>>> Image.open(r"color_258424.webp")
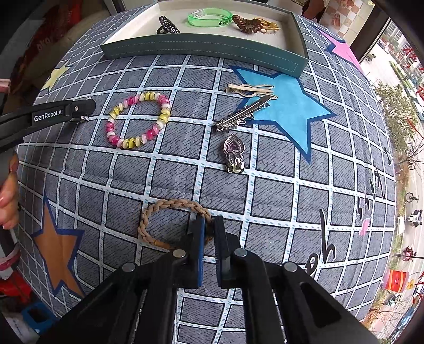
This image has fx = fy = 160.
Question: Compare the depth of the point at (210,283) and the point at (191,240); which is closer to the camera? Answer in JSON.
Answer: {"answer": "point at (191,240)"}

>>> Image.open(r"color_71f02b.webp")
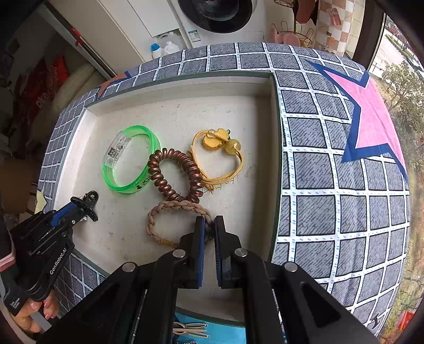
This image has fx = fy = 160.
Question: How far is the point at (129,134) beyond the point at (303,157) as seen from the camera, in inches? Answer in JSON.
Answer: {"answer_in": 1.7}

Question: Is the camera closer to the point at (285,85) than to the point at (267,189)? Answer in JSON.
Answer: {"answer": false}

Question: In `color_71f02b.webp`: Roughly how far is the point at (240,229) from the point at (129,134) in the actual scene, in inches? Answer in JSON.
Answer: {"answer_in": 6.3}

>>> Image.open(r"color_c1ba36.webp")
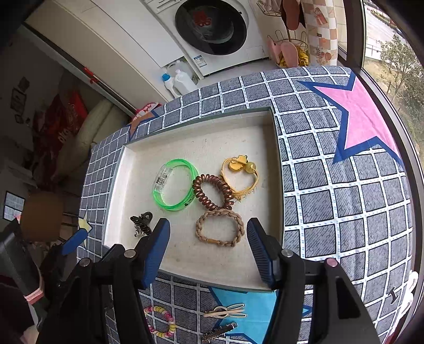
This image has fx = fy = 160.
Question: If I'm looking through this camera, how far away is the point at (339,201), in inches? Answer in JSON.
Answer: {"answer_in": 5.5}

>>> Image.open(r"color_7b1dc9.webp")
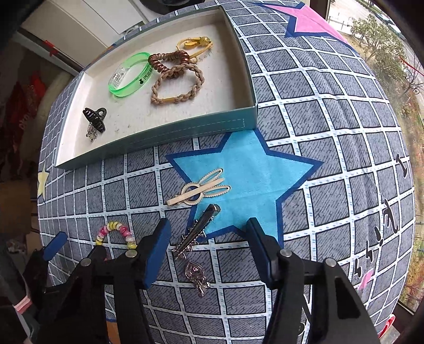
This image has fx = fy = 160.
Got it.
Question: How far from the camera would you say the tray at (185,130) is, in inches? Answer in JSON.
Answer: {"answer_in": 5.0}

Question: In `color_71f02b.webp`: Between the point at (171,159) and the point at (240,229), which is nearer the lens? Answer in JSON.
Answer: {"answer": "point at (240,229)"}

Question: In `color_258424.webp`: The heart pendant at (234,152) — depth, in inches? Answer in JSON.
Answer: {"answer_in": 5.6}

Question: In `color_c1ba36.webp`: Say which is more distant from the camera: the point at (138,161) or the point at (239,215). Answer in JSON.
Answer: {"answer": "point at (138,161)"}

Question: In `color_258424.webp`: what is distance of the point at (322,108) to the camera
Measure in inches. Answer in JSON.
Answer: {"answer_in": 5.9}

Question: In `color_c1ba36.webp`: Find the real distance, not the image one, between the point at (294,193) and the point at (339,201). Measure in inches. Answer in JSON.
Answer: {"answer_in": 2.3}

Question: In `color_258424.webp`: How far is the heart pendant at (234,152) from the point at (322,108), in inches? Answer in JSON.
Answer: {"answer_in": 5.3}

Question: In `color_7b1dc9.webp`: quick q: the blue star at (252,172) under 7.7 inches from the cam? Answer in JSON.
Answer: {"answer": true}

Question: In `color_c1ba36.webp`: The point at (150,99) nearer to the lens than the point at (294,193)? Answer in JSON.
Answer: {"answer": false}

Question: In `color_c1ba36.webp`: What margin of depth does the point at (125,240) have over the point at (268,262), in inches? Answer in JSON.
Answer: {"answer_in": 7.7}

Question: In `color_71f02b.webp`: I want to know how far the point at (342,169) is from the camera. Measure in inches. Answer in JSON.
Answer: {"answer_in": 4.5}

